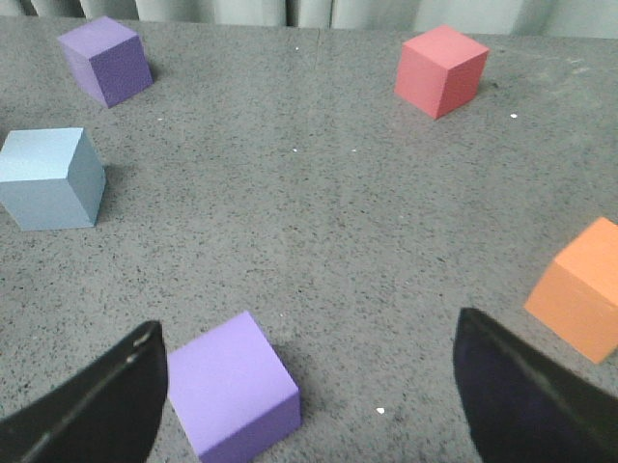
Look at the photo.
distance gripper fingertips→the orange cube near [578, 290] (inches)?

10.1

Shift the hand to face the purple cube near [233, 390]: how much over and up or down (inches)?

left: 1.7, down: 4.2

From this vantage point, how far off is the purple cube near [233, 390] (inches)?

10.2

